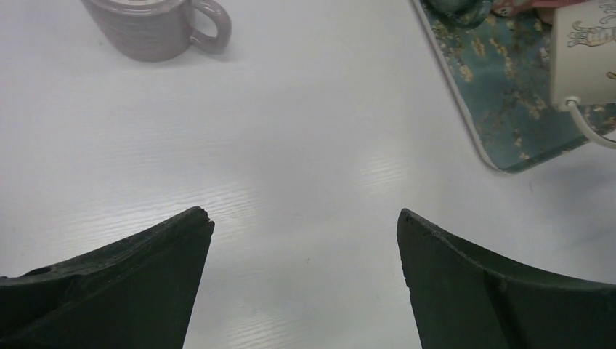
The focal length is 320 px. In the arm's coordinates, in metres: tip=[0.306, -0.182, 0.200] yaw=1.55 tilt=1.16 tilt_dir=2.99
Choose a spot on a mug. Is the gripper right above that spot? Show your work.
Mug: pixel (146, 27)
Going straight down, the gripper lands at: (256, 237)
Gap right in the image ≈ -0.113 m
Gap up in the image ≈ 0.173 m
Image right, in the arm's axes = (cos(yaw), sin(yaw)) = (cos(1.55), sin(1.55)) = (0.021, 1.000)
Image up, in the arm's axes = (-sin(yaw), cos(yaw)) = (-1.000, 0.021)
Move = gap right · image right + gap up · image up = -0.113 · (0.021, 1.000) + 0.173 · (-1.000, 0.021) = (-0.175, -0.109) m
Target = tip + move = (0.306, -0.182) + (-0.175, -0.109) = (0.131, -0.291) m
Distance to move = √((-0.175)² + (-0.109)²) = 0.206 m
Lined up (within 0.02 m)? 0.206 ≥ 0.02, so no
